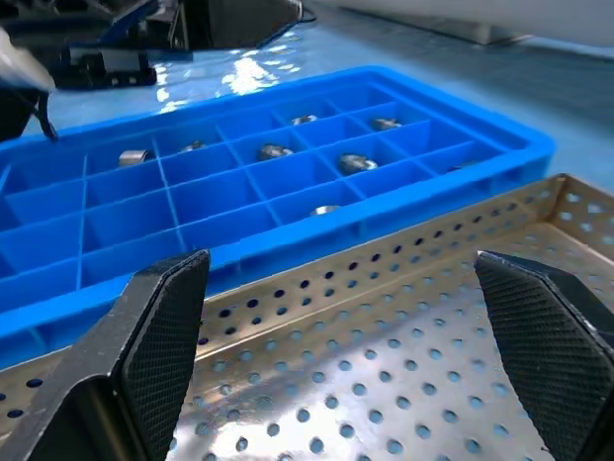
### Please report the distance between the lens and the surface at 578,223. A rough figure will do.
Depth: 25 centimeters.

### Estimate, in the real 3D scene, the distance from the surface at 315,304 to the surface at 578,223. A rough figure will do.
Roughly 18 centimeters in a straight line.

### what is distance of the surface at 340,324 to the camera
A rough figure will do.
I'd estimate 21 centimeters.

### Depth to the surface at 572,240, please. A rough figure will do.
The camera is 25 centimeters from the surface at 572,240.

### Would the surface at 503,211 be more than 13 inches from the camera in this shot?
No.

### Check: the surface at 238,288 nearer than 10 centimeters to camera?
No.

